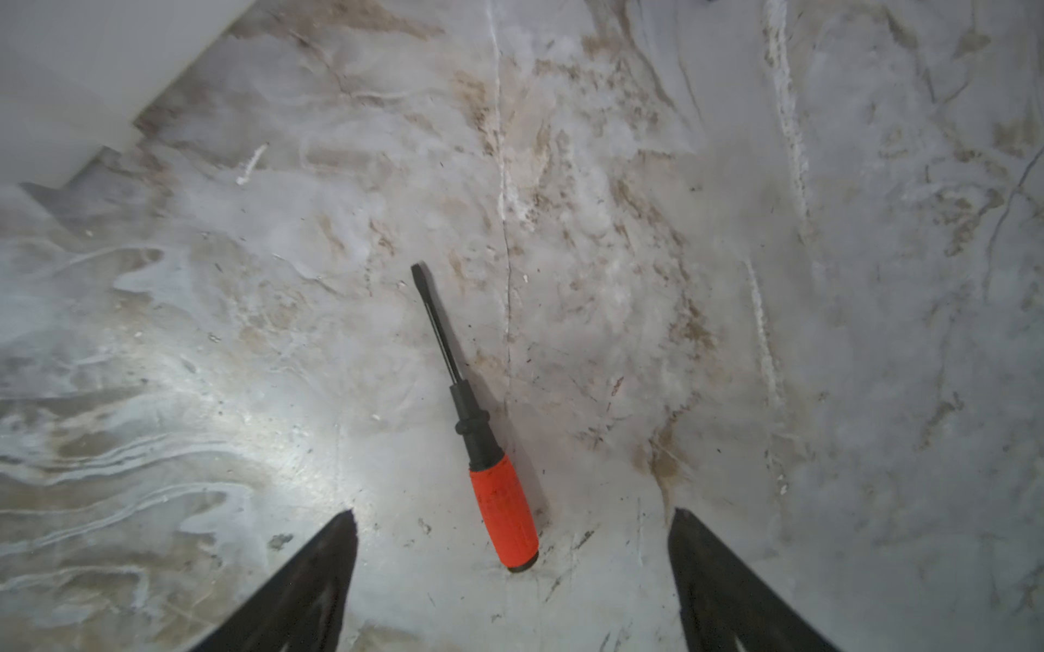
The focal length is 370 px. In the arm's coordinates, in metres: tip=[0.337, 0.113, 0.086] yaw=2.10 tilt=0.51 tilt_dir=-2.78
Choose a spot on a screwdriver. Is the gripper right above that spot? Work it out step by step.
Screwdriver: at (495, 481)
Spot straight below the gripper: (499, 462)
Offset right in the image ≈ -0.002 m
Offset up in the image ≈ -0.006 m
Image right, in the arm's axes = (cos(yaw), sin(yaw)) = (cos(2.10), sin(2.10)) = (-0.505, 0.863)
Image up, in the arm's axes = (-sin(yaw), cos(yaw)) = (-0.863, -0.505)
Move = offset right * image right + offset up * image up = -0.002 * (-0.505, 0.863) + (-0.006) * (-0.863, -0.505) = (0.006, 0.001) m
Goal = tip + move = (0.337, 0.113) + (0.006, 0.001) = (0.343, 0.114) m
Length of the move = sqrt(0.006^2 + 0.001^2) = 0.006 m
Lined up (within 0.02 m)? 0.006 < 0.02, so yes
